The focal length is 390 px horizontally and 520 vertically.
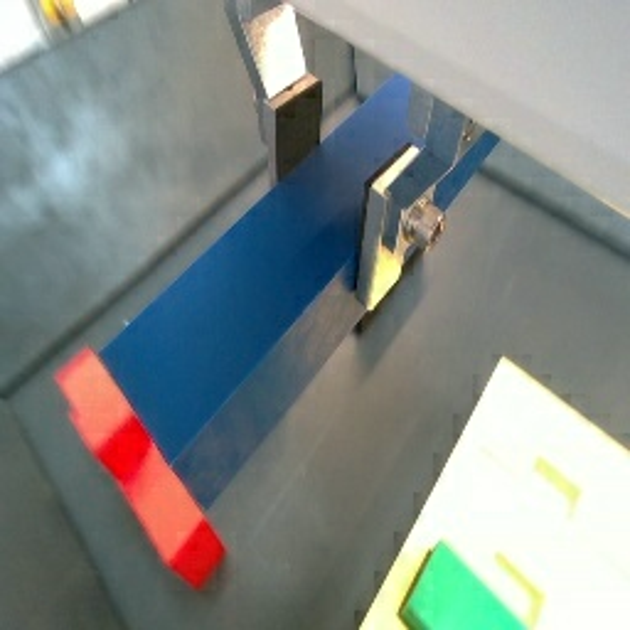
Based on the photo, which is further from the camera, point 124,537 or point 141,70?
point 141,70

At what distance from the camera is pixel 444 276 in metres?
0.43

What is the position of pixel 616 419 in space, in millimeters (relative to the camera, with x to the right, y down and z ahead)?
(278, 69, 343)

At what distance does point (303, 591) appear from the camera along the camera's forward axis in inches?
11.44

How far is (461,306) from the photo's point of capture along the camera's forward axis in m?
0.41

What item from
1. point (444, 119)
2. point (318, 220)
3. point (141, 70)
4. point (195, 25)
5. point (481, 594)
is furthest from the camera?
point (195, 25)

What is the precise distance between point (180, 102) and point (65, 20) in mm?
141

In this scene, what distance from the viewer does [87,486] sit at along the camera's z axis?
33.5 cm

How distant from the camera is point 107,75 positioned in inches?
16.57

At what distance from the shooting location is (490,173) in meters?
0.50

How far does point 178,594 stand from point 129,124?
0.37m

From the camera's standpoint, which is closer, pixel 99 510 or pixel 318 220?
pixel 318 220

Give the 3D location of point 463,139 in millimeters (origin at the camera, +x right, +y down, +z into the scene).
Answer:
(43, -37, 106)

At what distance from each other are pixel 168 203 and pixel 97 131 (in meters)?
0.09

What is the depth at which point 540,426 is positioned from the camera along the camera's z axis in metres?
0.29

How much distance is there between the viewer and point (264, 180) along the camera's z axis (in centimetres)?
51.6

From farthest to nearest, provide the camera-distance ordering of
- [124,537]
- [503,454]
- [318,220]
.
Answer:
[124,537]
[503,454]
[318,220]

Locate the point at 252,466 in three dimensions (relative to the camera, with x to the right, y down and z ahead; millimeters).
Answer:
(-48, 98, 337)

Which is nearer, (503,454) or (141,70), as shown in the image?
(503,454)

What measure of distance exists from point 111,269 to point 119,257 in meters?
0.01

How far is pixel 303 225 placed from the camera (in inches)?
5.52

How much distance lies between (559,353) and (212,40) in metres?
0.48

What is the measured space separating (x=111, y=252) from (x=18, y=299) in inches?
3.70
